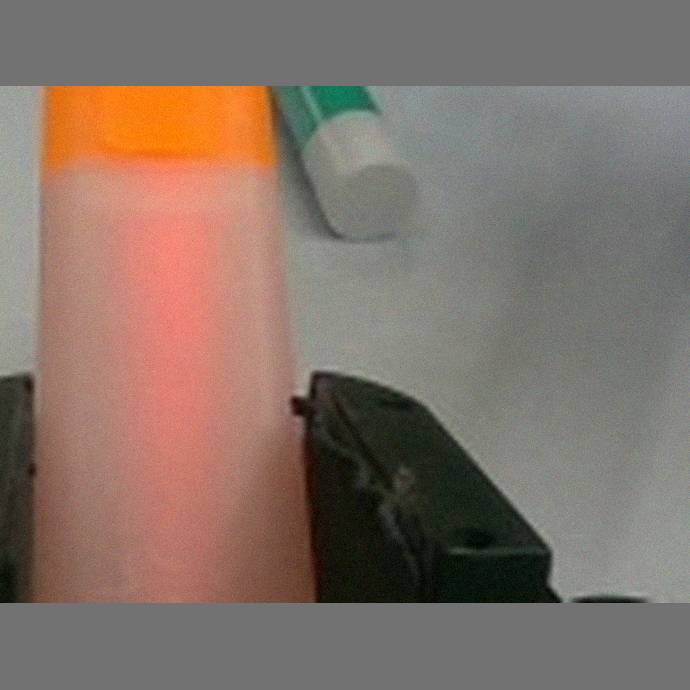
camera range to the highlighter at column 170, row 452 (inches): 3.4
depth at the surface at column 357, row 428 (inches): 3.5
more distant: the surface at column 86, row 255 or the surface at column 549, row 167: surface at column 549, row 167
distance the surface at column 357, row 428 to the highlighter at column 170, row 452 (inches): 0.6
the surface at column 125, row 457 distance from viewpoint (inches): 3.3
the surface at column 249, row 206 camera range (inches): 3.9
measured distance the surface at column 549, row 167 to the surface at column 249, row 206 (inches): 10.9
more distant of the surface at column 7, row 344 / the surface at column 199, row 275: surface at column 7, row 344
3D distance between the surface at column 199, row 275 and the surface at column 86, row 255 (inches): 0.4
